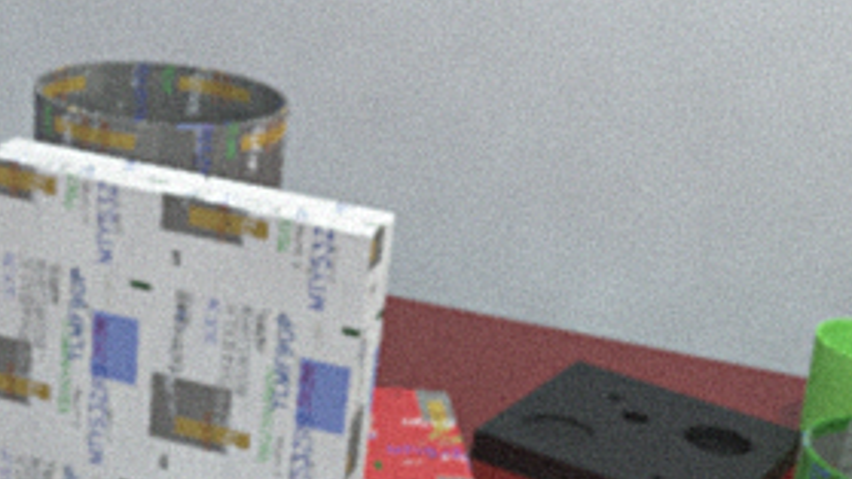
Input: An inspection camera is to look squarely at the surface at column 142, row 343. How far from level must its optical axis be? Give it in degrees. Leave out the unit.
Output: 0
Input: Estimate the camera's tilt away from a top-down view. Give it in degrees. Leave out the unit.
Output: 72
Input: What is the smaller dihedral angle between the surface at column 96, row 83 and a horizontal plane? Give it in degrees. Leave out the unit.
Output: 90
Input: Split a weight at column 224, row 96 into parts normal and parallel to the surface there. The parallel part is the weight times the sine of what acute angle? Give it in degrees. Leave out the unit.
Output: 90
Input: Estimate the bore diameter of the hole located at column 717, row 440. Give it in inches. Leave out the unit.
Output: 1.7
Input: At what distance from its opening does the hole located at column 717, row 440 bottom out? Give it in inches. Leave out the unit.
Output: 0.4
